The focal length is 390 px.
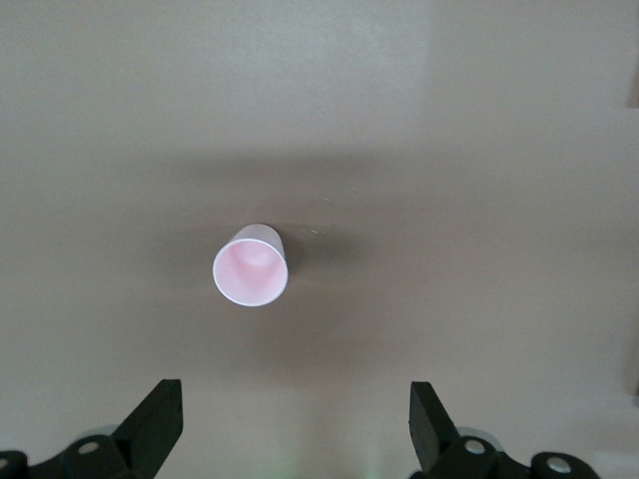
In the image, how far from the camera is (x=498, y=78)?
42.1 cm

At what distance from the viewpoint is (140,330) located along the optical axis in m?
0.51

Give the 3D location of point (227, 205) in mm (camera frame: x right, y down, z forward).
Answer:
(-112, -46, 455)

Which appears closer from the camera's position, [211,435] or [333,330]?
[333,330]

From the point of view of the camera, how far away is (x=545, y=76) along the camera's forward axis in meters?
0.42

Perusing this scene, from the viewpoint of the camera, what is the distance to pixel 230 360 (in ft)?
1.75

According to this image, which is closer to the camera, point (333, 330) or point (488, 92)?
point (488, 92)

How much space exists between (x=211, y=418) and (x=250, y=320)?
0.18 meters

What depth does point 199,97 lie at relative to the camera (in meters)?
0.41

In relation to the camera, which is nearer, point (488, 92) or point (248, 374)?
point (488, 92)

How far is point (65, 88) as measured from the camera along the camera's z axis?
40.1cm

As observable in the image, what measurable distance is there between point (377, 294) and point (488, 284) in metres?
0.15

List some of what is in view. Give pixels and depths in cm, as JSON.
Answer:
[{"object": "cup", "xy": [251, 265], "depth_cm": 46.8}]

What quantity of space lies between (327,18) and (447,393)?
52.2cm

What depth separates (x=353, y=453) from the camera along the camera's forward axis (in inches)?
23.93

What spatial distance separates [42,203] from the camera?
44.2 cm

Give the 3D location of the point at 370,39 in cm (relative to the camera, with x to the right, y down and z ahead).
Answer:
(5.0, -21.3, 40.0)

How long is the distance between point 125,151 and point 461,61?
14.97 inches
